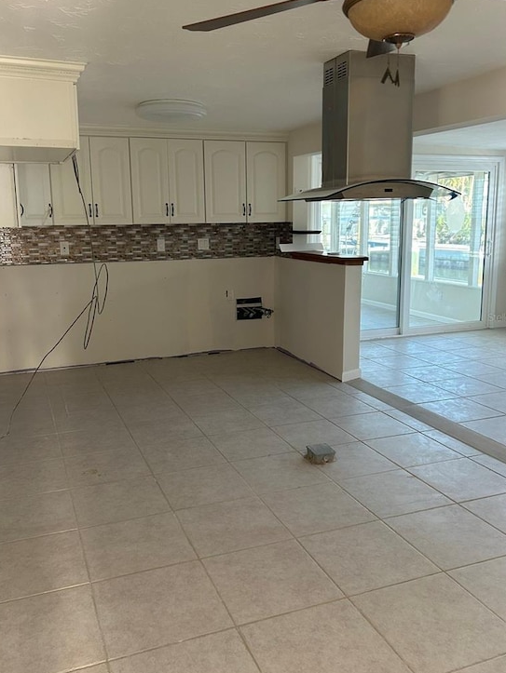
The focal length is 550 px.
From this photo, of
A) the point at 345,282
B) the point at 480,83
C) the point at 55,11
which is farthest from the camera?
the point at 345,282

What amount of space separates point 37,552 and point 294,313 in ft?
11.7

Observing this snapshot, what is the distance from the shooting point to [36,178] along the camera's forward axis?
4.66 m

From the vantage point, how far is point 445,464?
3.10 m

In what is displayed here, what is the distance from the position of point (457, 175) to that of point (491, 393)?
10.3ft

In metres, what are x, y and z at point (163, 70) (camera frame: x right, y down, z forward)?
(-0.50, -1.50, 3.05)

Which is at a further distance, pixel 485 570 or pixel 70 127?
pixel 70 127

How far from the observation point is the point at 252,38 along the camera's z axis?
256 centimetres

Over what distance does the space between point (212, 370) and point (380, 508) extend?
262 cm

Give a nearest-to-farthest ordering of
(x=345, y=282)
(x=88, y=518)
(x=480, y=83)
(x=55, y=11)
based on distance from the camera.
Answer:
1. (x=55, y=11)
2. (x=88, y=518)
3. (x=480, y=83)
4. (x=345, y=282)

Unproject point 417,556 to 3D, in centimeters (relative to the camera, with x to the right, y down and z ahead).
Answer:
(66, 89, 229)

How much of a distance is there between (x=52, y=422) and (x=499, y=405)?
10.4 feet

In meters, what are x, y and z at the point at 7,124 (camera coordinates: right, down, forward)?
(-1.25, -1.08, 2.75)

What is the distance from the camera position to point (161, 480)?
9.64 ft

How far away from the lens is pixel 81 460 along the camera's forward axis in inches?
126

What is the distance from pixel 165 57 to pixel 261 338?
3.48 metres

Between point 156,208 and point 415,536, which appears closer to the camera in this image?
point 415,536

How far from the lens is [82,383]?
4.69 meters

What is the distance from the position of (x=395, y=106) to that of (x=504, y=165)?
4147 millimetres

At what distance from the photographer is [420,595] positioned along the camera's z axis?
81.3 inches

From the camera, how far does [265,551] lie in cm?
233

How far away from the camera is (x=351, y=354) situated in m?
4.67
